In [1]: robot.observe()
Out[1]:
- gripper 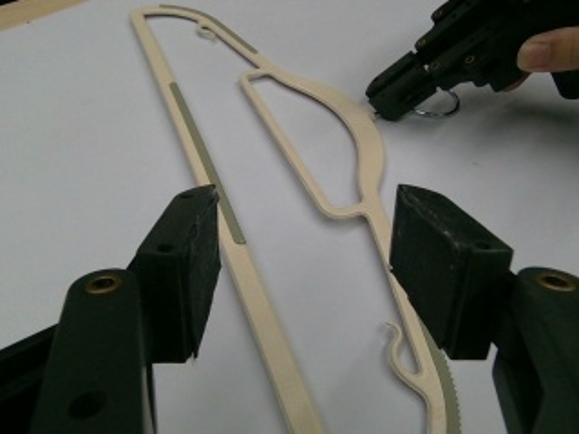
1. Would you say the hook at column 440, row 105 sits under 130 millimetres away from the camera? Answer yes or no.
No.
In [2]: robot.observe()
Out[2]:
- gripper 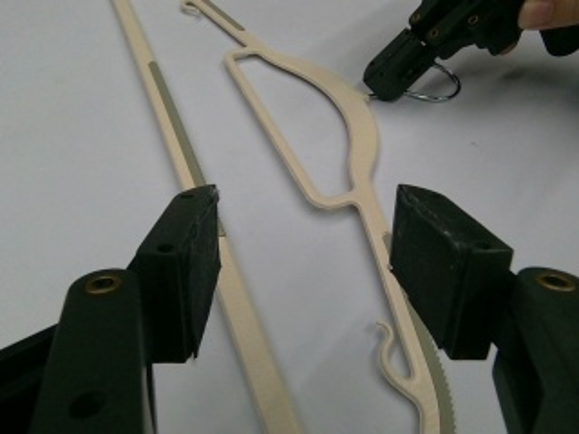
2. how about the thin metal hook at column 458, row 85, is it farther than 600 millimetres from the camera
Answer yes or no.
No.
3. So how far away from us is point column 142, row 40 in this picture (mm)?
291 millimetres.
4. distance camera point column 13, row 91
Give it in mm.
249 millimetres.
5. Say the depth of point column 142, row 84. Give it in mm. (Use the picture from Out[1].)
295 millimetres.
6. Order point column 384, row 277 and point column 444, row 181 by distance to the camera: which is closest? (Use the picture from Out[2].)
Point column 384, row 277.
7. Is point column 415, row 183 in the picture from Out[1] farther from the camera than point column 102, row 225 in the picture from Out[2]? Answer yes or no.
Yes.
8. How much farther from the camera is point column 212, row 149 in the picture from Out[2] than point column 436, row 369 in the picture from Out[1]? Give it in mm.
56 millimetres.
